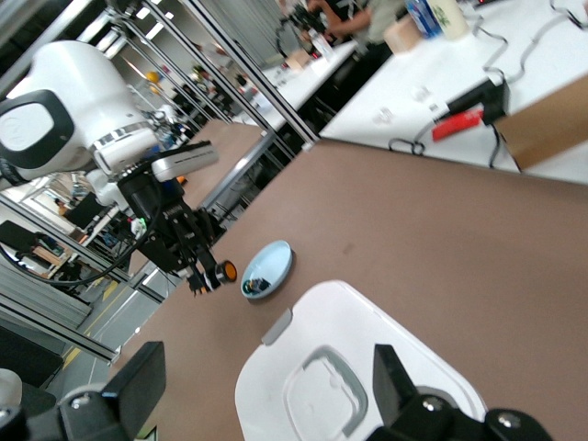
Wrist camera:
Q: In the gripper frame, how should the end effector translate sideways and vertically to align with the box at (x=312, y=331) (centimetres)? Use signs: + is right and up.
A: (3.7, -13.0)
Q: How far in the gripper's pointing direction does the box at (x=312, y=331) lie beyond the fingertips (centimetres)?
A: 31.8
